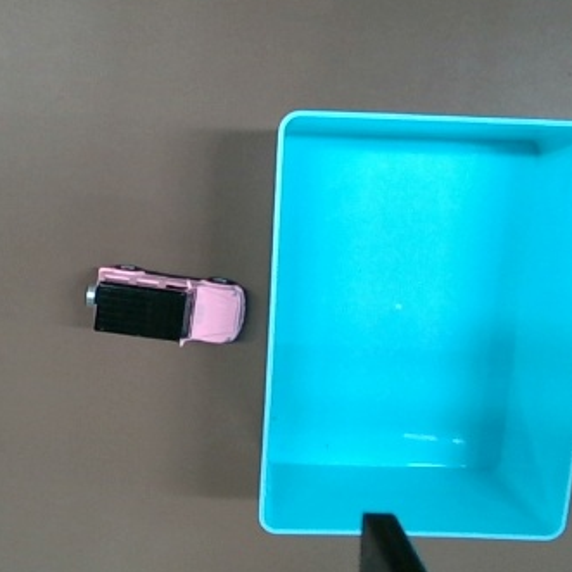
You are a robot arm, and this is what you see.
[request] How far do I shift left or right to line up with the pink jeep toy at pixel (139,303)? Measure in cm.
[reply] Just about 4.6 centimetres to the left.
[request] Along the line the hand is pointing, how far ahead of the fingertips does the pink jeep toy at pixel (139,303) lie? Measure in cm.
[reply] The pink jeep toy at pixel (139,303) is 37.3 centimetres ahead.
